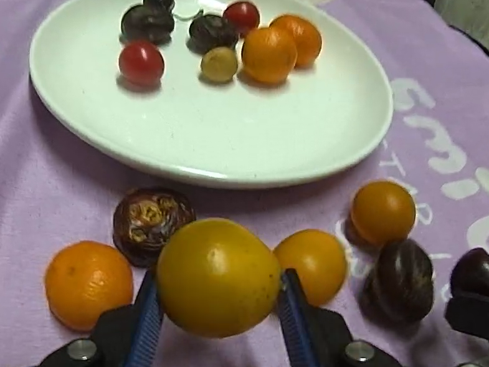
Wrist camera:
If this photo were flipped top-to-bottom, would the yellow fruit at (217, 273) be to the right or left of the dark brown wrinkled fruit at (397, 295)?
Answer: Left.
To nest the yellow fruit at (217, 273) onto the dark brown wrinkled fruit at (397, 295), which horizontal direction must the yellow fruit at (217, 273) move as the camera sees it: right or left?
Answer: Right.
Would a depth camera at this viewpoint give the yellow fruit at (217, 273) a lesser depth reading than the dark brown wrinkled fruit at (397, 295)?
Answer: Yes.
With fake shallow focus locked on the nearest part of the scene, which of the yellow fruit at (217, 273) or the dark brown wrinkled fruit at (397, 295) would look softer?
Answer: The dark brown wrinkled fruit.
